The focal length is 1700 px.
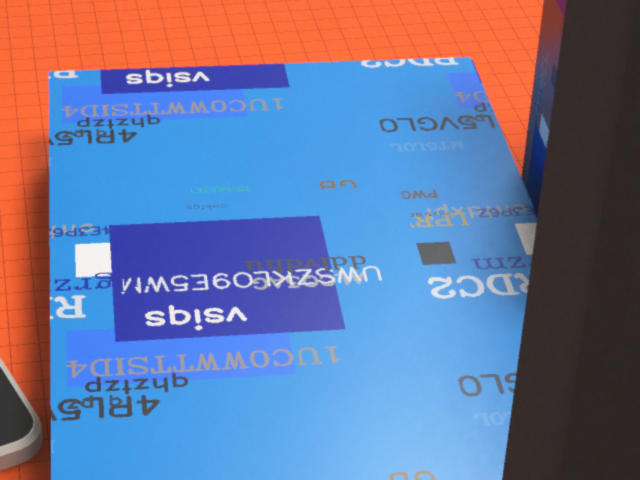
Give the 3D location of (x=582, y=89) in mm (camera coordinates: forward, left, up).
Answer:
(227, -35, 20)

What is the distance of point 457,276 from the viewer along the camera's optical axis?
1.594 feet

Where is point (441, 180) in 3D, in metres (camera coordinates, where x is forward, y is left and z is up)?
(0.526, -0.038, 0.018)

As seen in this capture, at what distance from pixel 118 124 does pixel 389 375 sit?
0.483 ft

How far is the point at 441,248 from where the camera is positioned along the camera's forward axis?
0.497 m

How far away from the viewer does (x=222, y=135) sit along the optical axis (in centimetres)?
54.3

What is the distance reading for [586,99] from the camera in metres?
0.228

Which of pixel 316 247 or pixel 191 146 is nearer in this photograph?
pixel 316 247

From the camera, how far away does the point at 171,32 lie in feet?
2.177

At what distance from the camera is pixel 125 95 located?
56.1 centimetres

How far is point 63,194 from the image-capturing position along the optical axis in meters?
0.512

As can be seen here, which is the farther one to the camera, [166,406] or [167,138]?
[167,138]

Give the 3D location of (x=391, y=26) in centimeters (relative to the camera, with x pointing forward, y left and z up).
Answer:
(67.4, -2.8, 8.5)

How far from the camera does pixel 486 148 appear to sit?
1.780 feet

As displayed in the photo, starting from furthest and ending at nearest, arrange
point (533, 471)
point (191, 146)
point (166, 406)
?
point (191, 146) > point (166, 406) > point (533, 471)

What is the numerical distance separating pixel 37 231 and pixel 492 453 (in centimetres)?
19.3

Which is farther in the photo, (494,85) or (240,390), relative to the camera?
(494,85)

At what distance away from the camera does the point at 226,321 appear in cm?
46.5

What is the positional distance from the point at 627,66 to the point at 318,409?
0.228m

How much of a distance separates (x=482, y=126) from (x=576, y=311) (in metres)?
0.310

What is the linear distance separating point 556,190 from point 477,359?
0.222 m

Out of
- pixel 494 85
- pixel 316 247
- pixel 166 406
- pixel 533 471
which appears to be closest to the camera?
pixel 533 471

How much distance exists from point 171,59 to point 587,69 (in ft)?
1.422
